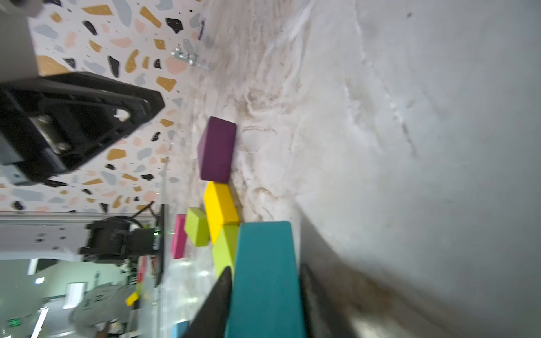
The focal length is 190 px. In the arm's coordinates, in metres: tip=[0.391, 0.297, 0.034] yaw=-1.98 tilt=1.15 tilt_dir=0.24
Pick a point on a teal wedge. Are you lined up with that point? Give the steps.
Teal wedge: at (265, 242)
Going straight down, the gripper lands at: (267, 276)
Gap right in the image: about 0.006 m
Gap up in the image: about 0.014 m
Image right, in the arm's axes = (cos(yaw), sin(yaw)) = (cos(-1.98), sin(-1.98)) = (-0.398, -0.917)
Image up, in the arm's axes = (-sin(yaw), cos(yaw)) = (0.917, -0.398)
Move = gap right * image right + gap up * image up = 0.006 * (-0.398, -0.917) + 0.014 * (0.917, -0.398) = (0.010, -0.011) m
Goal = tip + move = (0.391, 0.297) + (0.010, -0.011) = (0.401, 0.286) m
Length of the move = sqrt(0.010^2 + (-0.011)^2) = 0.015 m
Lined up (within 0.02 m)? 0.015 < 0.02, so yes
